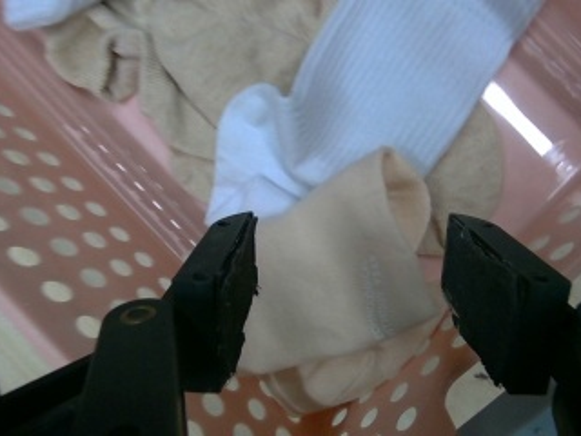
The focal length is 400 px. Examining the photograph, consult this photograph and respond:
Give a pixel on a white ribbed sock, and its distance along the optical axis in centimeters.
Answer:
(385,82), 15.3 centimeters

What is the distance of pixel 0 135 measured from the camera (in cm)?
16.2

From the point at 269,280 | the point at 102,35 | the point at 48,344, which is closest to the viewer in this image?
the point at 48,344

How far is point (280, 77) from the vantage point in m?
0.156

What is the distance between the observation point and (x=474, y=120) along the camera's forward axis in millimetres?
155

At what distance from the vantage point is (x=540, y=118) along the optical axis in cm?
15.6

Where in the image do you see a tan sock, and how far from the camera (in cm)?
[167, 46], 16.2 cm

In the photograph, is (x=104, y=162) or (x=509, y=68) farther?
(x=104, y=162)

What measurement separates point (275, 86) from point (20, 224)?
0.101m

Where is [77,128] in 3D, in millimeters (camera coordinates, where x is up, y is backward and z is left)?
(42, -191, 100)

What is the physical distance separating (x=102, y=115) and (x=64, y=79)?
0.067 ft

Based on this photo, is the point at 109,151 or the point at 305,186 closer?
the point at 305,186

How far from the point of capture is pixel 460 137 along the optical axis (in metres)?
0.156

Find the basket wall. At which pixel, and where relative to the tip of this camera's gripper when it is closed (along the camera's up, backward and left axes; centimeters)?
(31, 237), offset (0.0, -2.2, 10.0)

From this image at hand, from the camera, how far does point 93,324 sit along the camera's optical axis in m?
0.126

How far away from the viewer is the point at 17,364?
0.213 m

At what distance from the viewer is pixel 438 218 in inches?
6.22

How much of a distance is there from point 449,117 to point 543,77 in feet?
0.147

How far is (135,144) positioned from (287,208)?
0.284 ft

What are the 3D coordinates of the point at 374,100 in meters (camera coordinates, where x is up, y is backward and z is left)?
(0.046, -0.153, -0.033)

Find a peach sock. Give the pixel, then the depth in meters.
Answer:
[340, 273], 0.132 meters
